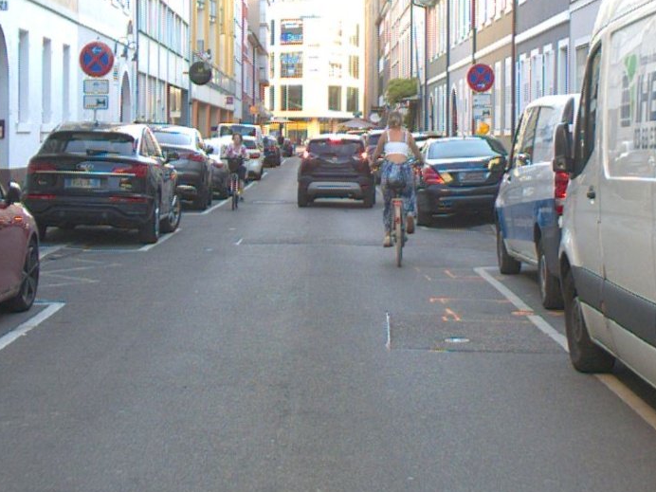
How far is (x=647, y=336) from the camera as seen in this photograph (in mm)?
7934

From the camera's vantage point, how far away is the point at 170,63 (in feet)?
198

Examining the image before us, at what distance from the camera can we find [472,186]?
26052 mm

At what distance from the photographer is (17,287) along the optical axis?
12637 millimetres

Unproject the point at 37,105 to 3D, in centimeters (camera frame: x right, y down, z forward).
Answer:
(-606, -280, 3194)

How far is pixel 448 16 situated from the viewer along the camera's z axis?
210ft

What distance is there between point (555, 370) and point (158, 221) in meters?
12.2

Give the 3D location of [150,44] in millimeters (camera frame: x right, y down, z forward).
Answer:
(-6147, -6650, 52813)

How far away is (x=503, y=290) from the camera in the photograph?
15457 mm

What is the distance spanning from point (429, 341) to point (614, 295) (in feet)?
10.1

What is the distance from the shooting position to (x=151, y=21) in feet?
178

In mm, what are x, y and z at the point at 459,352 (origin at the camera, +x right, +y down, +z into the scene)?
(948, 724, 11080)

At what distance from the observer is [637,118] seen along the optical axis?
7.78m

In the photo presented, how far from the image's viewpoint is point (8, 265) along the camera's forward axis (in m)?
12.1

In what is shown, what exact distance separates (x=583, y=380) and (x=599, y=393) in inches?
16.6
